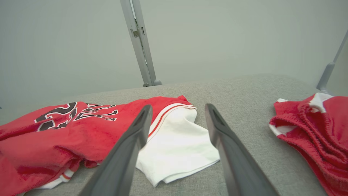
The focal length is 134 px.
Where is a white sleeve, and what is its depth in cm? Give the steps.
Pixel: (176, 144)
Edge pixels: (159, 124), (185, 177)
Span in pixels = √((185 − 159)² + (177 − 124)²) = 59 px
Actual span ≈ 8.5 cm
Depth = focal length × actual span / span in pixels = 134 × 8.5 / 59 = 19.3 cm
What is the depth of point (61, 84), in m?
0.709
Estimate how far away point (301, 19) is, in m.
0.552
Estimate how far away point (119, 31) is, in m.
0.580
